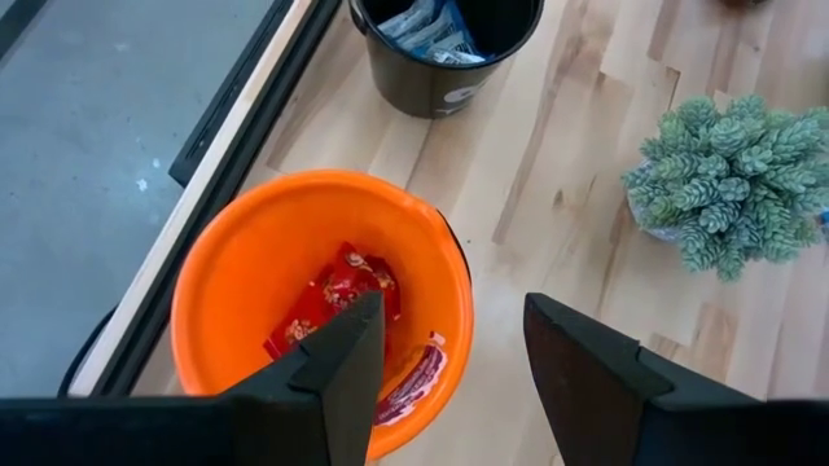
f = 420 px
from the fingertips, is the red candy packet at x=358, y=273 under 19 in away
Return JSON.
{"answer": true}
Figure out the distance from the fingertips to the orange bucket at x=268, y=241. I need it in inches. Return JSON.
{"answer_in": 7.8}
